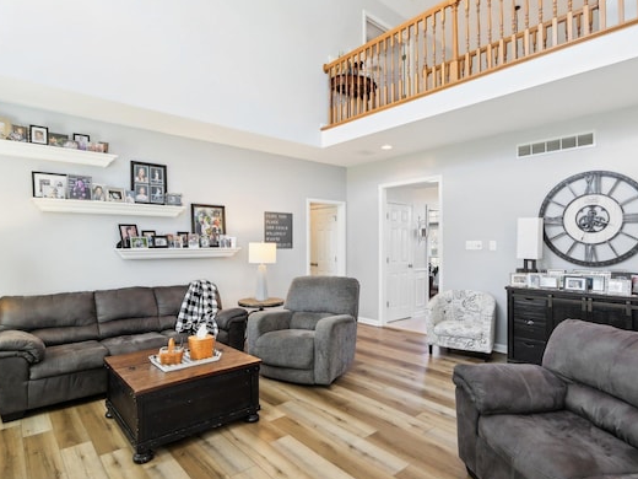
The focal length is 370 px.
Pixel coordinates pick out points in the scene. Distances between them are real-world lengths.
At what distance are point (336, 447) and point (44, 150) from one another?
3.74 metres

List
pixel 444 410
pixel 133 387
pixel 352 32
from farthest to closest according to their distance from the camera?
pixel 352 32
pixel 444 410
pixel 133 387

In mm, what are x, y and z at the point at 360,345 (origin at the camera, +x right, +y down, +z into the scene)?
(539, 1398, 4847)

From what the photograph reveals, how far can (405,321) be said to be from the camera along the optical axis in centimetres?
627

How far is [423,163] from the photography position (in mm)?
5437

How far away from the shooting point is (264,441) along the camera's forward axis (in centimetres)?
249

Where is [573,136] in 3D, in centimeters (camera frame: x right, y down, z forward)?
(276, -111, 406)

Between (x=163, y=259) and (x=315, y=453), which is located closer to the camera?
(x=315, y=453)

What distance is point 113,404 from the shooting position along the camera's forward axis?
8.96 ft

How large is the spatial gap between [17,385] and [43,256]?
4.61ft

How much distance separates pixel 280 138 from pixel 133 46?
5.88ft

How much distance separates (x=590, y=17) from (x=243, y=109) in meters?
3.35

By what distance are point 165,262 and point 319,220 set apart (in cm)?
314

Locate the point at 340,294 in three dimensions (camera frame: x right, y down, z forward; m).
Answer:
(0.23, 0.60, 4.05)

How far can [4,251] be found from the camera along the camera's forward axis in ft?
11.6

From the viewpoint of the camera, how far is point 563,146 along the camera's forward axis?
13.5 feet

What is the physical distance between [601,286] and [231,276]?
4.22 m

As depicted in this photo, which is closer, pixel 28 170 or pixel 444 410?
pixel 444 410

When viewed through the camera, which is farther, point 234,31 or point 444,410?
point 234,31

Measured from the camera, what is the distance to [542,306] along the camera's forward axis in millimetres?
3864

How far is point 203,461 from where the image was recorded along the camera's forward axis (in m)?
2.26

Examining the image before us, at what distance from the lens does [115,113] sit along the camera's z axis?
3.86 m

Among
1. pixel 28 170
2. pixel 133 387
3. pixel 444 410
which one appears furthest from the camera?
pixel 28 170
